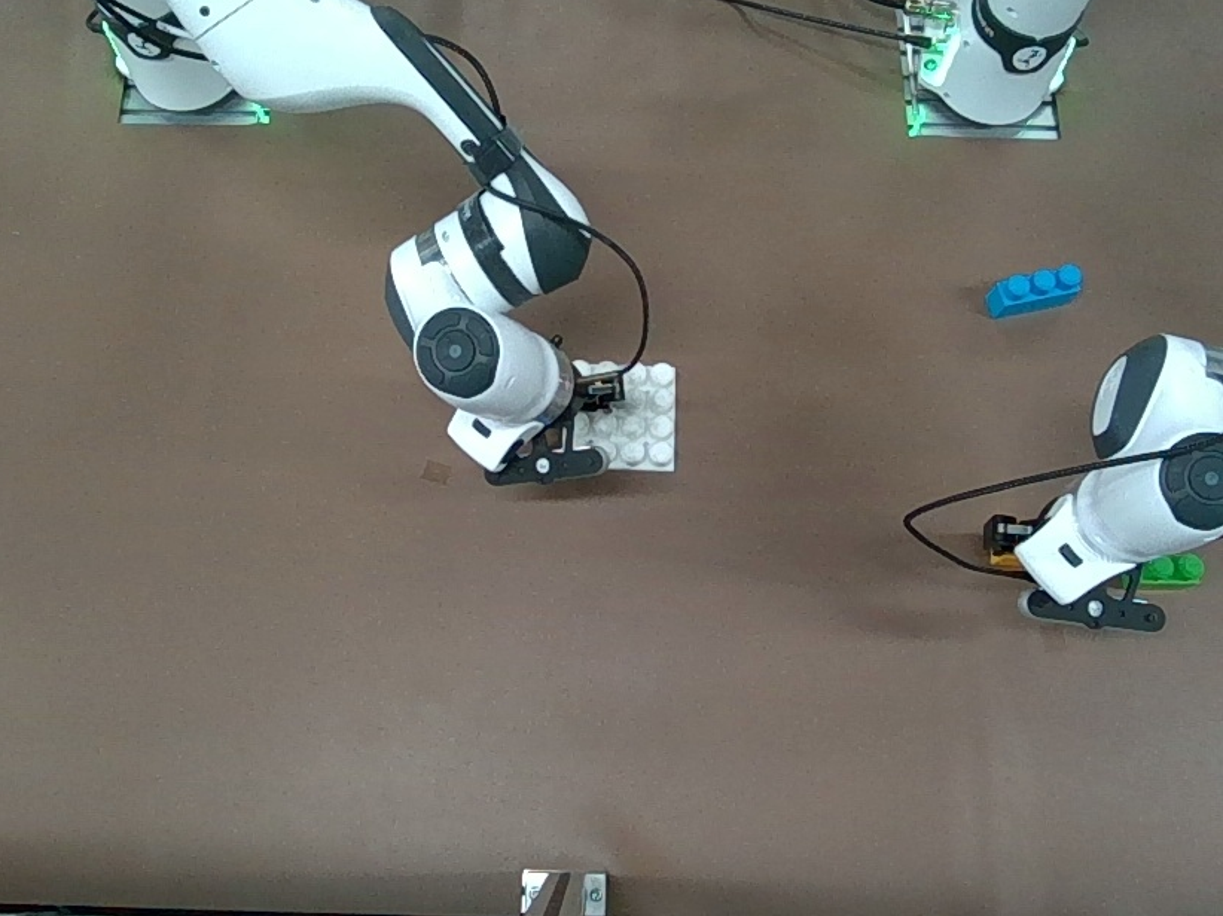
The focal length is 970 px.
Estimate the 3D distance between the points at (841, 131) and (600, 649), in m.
0.73
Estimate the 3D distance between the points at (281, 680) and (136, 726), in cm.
15.6
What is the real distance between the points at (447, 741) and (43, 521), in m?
0.52
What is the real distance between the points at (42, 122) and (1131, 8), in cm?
146.2
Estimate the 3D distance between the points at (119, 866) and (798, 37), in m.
1.28
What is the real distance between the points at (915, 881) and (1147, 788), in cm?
26.2
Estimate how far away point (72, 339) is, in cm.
116.7
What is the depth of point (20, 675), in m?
1.03
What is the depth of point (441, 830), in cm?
98.4
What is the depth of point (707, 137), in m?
1.25
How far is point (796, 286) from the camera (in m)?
1.19
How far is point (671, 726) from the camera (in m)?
1.02
